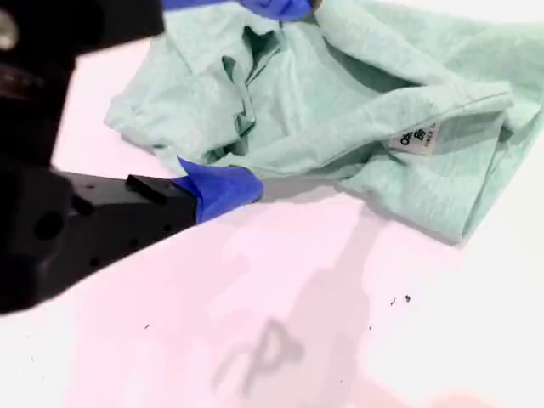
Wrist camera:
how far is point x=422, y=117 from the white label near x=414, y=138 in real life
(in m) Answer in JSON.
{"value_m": 0.016}

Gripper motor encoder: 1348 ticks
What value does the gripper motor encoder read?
1348 ticks

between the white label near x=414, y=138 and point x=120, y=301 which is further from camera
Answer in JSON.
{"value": "point x=120, y=301"}

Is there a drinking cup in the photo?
No, there is no drinking cup in view.

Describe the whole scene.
A crumpled light green piece of fabric with a small white label lies on a pale, pinkish-white surface. A black gripper with blue-covered tips reaches in from the left. Shadows and a few small dark specks show on the surface.

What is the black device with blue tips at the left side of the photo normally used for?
Gripping and moving objects

